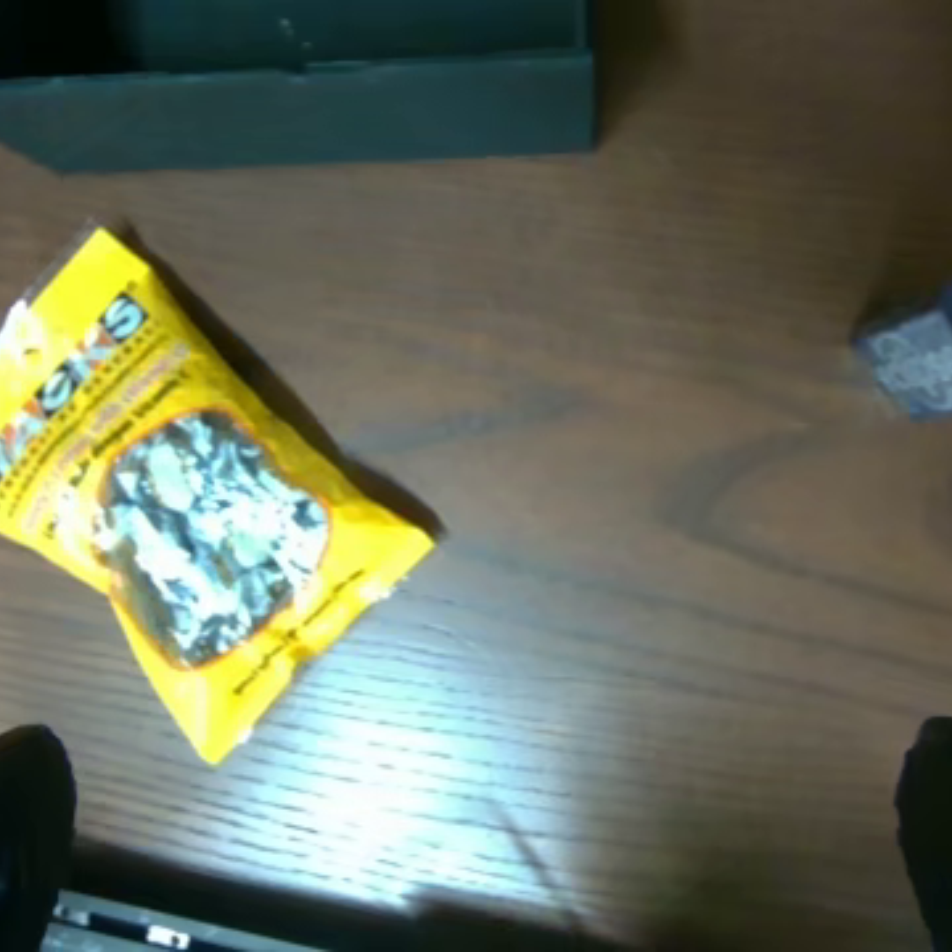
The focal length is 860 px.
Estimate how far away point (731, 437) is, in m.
0.30
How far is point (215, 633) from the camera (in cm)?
29.9
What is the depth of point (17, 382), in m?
0.31
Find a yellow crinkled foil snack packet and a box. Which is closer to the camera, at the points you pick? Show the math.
Yellow crinkled foil snack packet: at (107, 448), depth ≈ 29.2 cm
Box: at (112, 83), depth ≈ 23.8 cm
Depths: 23.8 < 29.2
Closer: box
